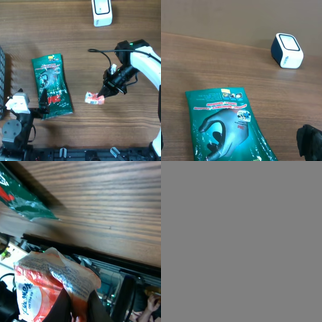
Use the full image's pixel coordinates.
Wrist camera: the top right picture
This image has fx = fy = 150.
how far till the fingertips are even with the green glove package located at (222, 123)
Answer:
13.6 cm
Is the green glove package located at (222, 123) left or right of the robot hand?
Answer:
left
